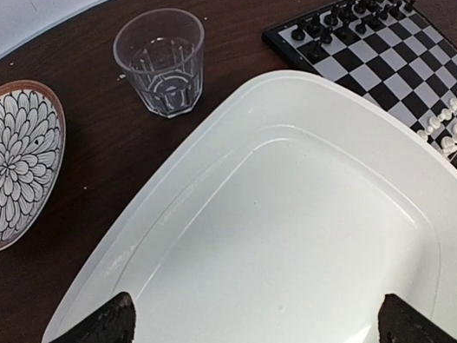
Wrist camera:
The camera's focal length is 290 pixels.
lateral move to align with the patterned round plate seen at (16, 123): Left by 30.0 cm.
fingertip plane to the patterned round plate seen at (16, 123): 20.7 cm.
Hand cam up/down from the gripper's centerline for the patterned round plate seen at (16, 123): Up.
